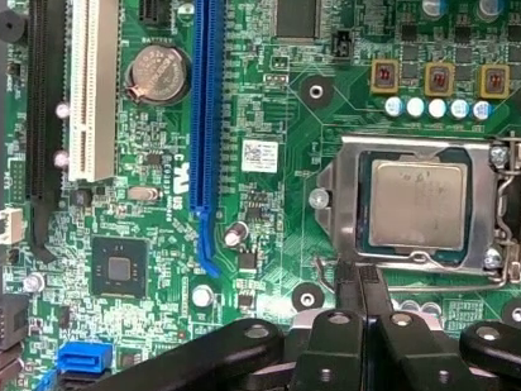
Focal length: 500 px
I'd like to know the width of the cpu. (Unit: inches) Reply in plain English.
About 1.3 inches across.
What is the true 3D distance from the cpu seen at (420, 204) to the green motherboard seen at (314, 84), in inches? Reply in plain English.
Somewhere around 2.2 inches.
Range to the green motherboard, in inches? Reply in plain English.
The depth is 7.1 inches.
